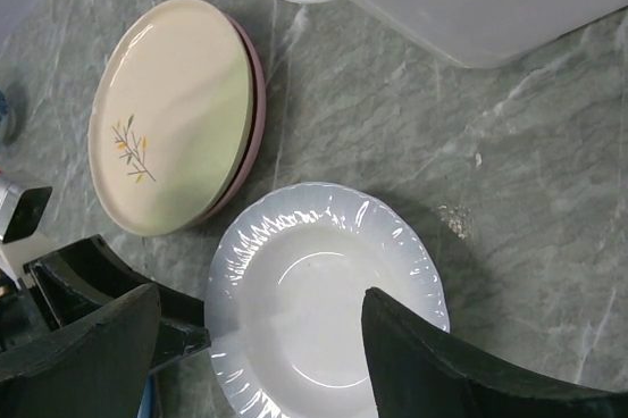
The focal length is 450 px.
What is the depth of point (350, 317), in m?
0.31
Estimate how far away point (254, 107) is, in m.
0.34
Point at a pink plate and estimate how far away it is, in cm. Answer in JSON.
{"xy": [260, 89], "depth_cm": 34.7}
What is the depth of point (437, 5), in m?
0.18
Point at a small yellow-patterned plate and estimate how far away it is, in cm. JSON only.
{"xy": [169, 124], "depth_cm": 39.3}
